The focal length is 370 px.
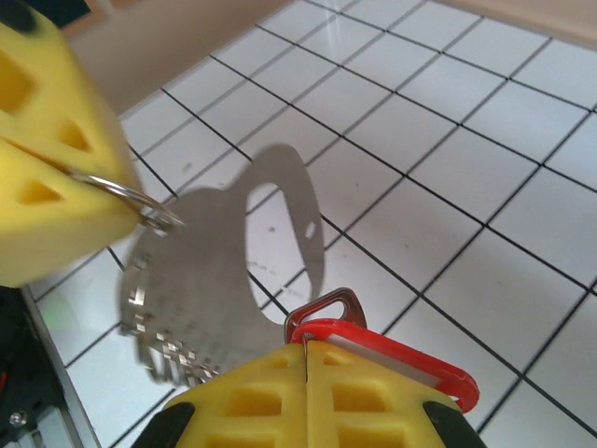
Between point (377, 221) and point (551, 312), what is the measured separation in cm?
17.3

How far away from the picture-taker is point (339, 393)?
0.070 m

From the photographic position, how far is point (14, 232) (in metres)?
0.064

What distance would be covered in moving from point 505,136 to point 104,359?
49.3cm

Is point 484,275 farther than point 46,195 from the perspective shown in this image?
Yes

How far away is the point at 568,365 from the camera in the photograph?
0.290m

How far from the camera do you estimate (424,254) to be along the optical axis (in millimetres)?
362

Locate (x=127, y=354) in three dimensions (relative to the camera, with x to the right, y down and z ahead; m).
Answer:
(-0.170, 0.126, 0.364)

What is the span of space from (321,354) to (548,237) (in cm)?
35.2

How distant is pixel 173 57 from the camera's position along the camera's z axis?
0.637m

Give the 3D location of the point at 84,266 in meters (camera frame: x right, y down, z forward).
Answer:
(-0.253, 0.046, 0.432)

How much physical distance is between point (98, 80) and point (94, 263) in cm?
32.3

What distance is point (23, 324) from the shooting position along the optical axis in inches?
15.42

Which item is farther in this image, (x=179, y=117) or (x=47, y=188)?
(x=179, y=117)

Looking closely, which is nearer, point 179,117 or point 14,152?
point 14,152

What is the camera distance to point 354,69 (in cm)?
52.8

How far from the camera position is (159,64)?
24.72 inches
